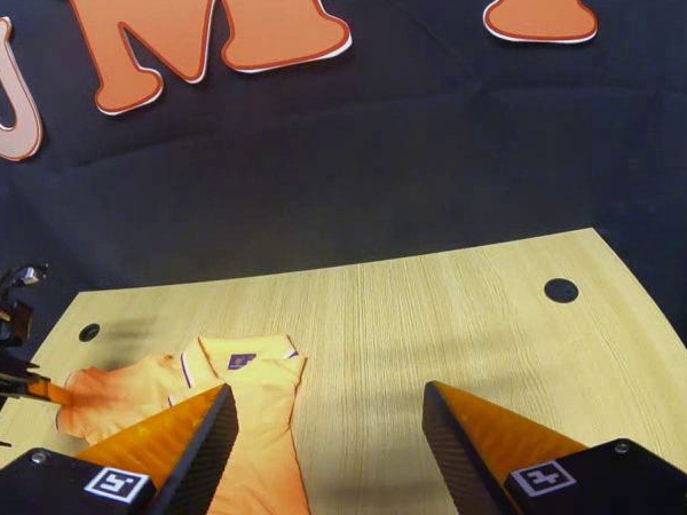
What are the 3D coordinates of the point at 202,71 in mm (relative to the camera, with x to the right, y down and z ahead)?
(-176, -267, 385)

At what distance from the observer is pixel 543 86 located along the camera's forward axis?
1.236 feet

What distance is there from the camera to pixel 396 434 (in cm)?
36.8

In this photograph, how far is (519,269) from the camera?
1.791ft

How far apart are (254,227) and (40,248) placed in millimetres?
569

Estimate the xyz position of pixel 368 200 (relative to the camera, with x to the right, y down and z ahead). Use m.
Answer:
(0.037, -0.095, 0.538)

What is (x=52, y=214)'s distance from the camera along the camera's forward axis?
0.580m

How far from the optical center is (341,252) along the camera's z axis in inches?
24.38

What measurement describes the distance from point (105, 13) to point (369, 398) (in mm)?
672

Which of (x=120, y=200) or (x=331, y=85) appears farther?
(x=120, y=200)

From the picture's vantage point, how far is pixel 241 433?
0.394 m

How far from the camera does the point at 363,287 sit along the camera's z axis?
1.958 feet

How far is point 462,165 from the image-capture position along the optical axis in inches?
18.98

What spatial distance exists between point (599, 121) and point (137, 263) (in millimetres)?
867

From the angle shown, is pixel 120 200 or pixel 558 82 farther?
pixel 120 200

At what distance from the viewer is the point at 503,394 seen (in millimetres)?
376

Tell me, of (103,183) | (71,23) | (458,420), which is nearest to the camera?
(458,420)

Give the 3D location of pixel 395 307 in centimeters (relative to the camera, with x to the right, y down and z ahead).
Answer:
(7.9, 8.5, 54.5)

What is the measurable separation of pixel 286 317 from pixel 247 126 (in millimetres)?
332

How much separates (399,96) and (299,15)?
167 mm

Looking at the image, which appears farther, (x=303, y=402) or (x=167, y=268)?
(x=167, y=268)

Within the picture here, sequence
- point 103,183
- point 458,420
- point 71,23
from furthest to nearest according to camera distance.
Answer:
point 103,183 → point 71,23 → point 458,420

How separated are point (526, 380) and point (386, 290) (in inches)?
10.76
